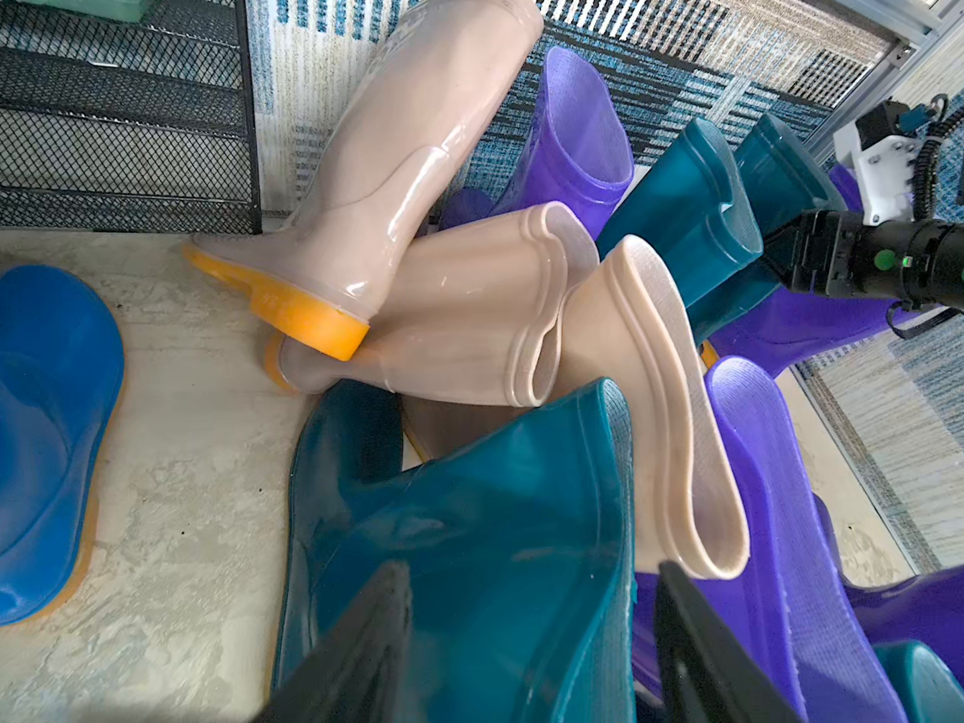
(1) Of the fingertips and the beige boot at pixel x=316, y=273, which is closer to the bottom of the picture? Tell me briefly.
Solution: The fingertips are nearer the bottom of the picture than the beige boot at pixel x=316, y=273.
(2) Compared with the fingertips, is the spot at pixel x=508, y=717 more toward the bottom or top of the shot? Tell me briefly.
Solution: The spot at pixel x=508, y=717 is nearer the bottom of the shot than the fingertips.
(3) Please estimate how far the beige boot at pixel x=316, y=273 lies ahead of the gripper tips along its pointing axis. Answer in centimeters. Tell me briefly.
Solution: Approximately 21.7 cm.
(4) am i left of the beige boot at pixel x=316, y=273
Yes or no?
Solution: No
